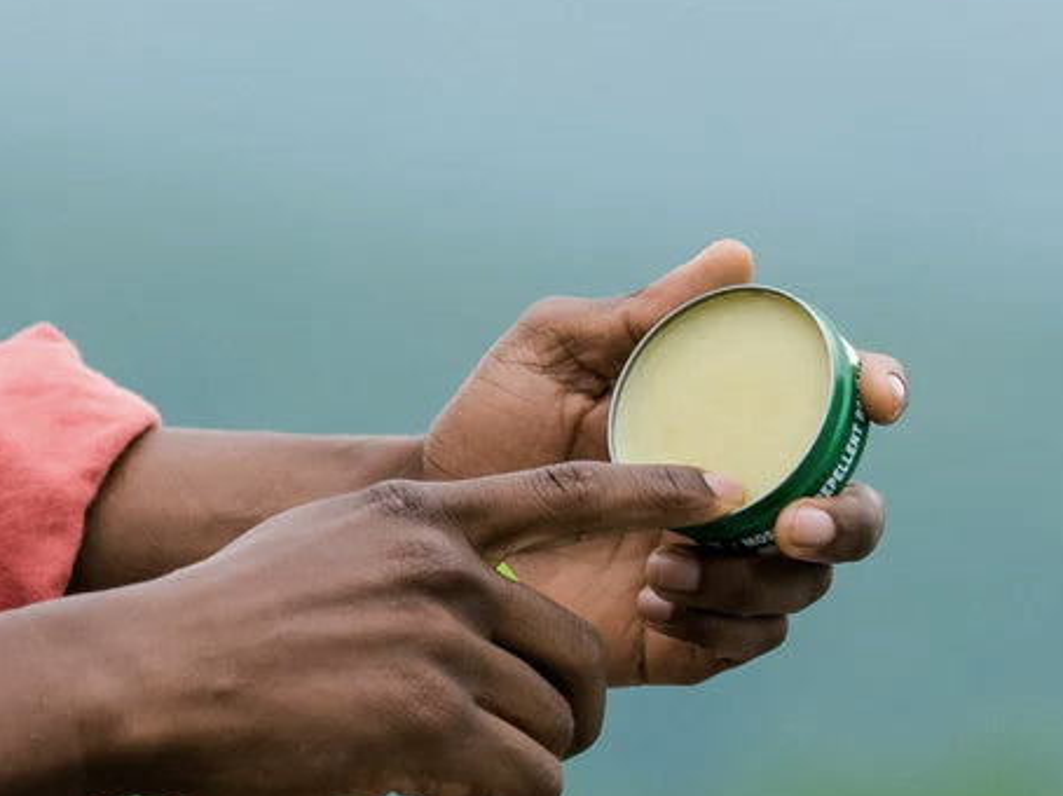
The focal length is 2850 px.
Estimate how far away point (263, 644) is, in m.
0.621
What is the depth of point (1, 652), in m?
0.623
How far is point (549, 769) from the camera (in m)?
0.654
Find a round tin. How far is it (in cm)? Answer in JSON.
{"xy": [738, 410], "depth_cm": 74.9}
